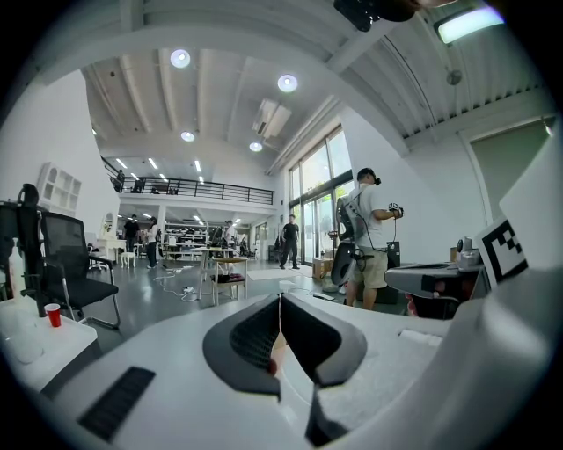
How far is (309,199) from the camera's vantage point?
440.8 centimetres

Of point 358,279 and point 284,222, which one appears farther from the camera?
point 284,222

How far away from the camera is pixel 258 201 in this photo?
236.39 inches

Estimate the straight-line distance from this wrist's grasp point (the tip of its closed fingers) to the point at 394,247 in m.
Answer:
1.93

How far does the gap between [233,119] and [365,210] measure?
5.69 metres

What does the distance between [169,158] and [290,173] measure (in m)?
5.90

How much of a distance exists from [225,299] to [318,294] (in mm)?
1460

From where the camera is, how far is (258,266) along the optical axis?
4.33m

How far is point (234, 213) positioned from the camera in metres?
5.98

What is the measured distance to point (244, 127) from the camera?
4590mm

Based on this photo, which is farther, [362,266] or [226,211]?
[226,211]

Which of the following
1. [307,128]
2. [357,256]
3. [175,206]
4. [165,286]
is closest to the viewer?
[357,256]

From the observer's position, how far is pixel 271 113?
355.6 centimetres

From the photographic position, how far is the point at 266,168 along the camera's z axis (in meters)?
6.27

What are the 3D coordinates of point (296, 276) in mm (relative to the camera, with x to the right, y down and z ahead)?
(386, 1252, 3175)

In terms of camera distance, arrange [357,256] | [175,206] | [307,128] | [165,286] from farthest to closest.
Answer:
1. [175,206]
2. [307,128]
3. [165,286]
4. [357,256]

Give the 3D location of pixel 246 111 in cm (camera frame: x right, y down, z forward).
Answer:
(-123.1, -421.9, 389.8)

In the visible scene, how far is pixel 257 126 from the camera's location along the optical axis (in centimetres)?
384.6

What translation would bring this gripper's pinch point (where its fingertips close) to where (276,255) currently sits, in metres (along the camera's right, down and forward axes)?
(-0.165, 1.154, 5.302)

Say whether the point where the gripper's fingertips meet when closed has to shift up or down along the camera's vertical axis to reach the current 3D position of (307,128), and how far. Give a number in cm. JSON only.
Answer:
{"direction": "up", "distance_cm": 318.6}

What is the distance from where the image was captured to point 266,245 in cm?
592.7

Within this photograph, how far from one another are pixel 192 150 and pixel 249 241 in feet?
17.03

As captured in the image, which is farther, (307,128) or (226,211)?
(226,211)

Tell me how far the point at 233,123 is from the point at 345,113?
13.558ft

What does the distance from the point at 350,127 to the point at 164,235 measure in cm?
704.1

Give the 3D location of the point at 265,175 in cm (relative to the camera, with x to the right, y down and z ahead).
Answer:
(-74.7, -250.4, 627.4)

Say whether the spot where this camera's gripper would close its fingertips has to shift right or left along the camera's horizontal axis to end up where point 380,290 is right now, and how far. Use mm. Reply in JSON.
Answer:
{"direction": "right", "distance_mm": 1354}
